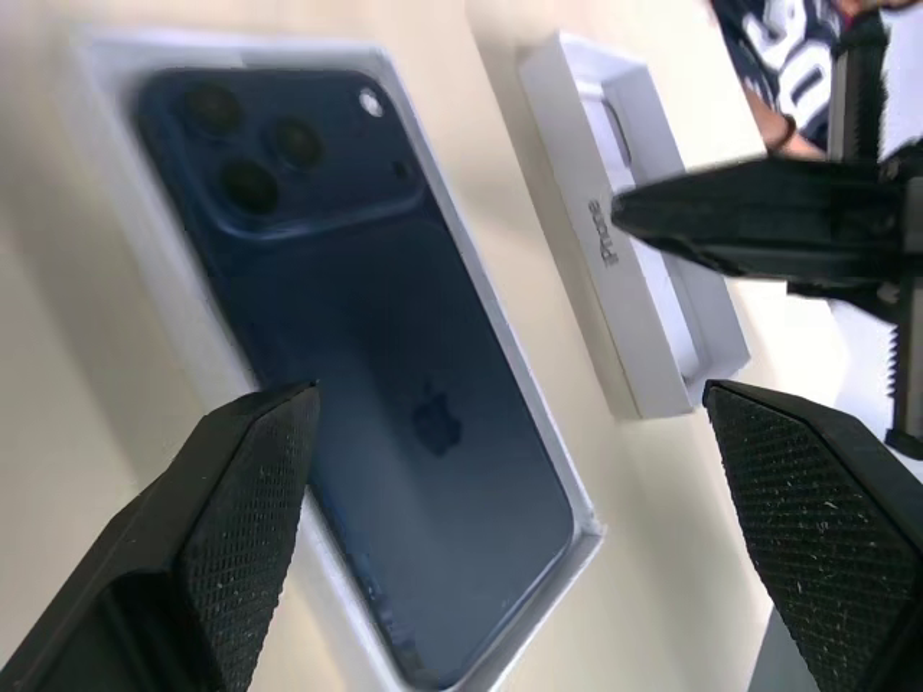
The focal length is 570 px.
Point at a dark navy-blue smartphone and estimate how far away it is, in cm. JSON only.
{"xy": [388, 418], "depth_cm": 14.1}
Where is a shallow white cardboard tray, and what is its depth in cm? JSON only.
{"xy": [580, 516], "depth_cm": 18.5}
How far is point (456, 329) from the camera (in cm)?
16.9
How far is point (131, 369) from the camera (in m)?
0.12
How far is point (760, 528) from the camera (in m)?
0.08
